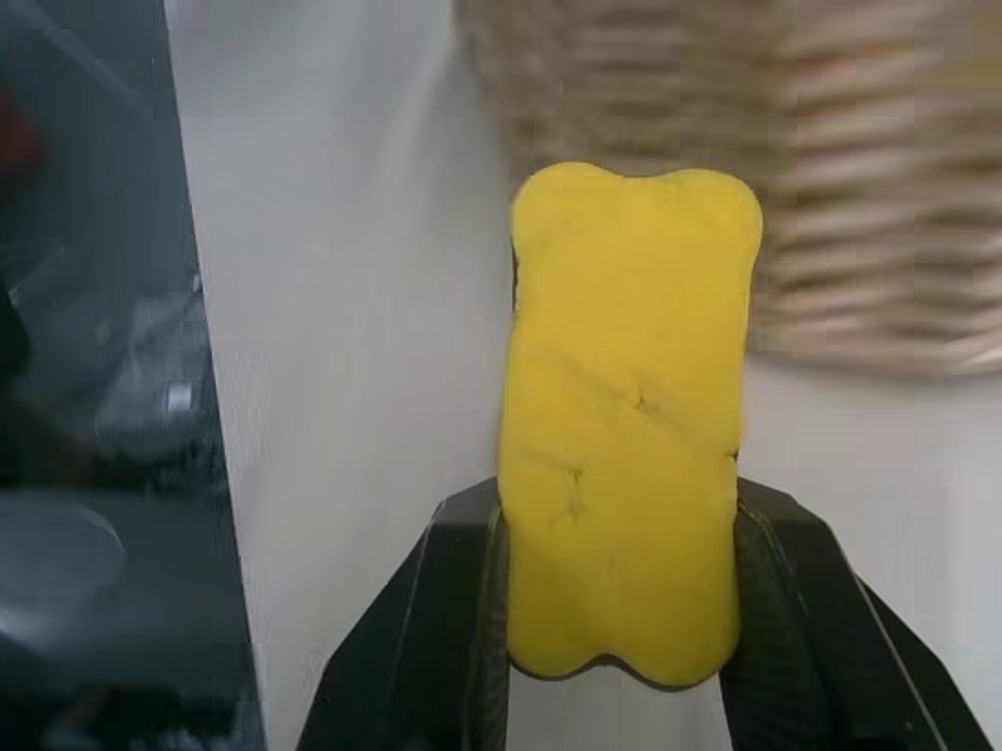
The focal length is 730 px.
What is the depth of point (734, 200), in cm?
9.2
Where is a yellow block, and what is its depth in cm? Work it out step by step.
Location: (622, 421)
Edges: (501, 419), (740, 433)
Span in the image = √((740 − 501)² + (433 − 419)²) = 239 px
Actual span ≈ 2.8 cm
Distance = focal length × actual span ÷ span in the image = 730 × 2.8 ÷ 239 = 8.6 cm
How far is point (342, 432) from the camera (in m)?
0.210
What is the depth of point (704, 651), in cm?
7.8
